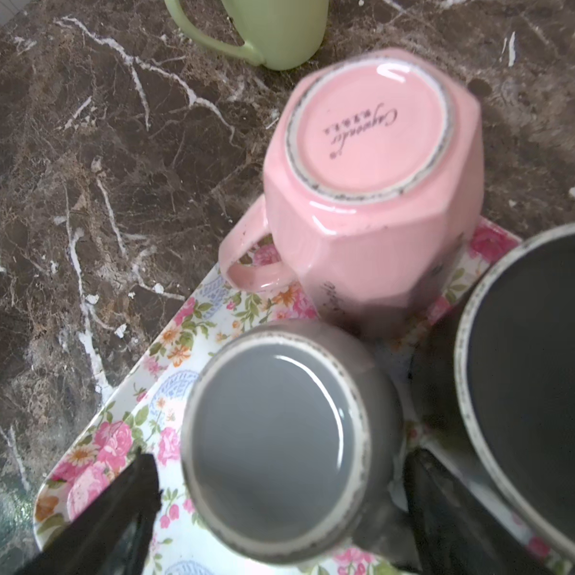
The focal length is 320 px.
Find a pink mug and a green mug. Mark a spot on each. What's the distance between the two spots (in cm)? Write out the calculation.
Pink mug: at (367, 206), depth: about 8.6 cm
Green mug: at (281, 27), depth: about 22.0 cm
Difference in the image plane: about 14.8 cm
Depth difference = 22.0 - 8.6 = 13.4 cm
Straight-line distance = sqrt(difference in the image plane^2 + depth difference^2) = sqrt(14.8^2 + 13.4^2) = 20.0 cm
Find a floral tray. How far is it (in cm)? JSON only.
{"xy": [141, 418], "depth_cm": 20.8}
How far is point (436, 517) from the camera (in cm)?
7.4
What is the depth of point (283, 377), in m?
0.087
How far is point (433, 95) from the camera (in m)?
0.090
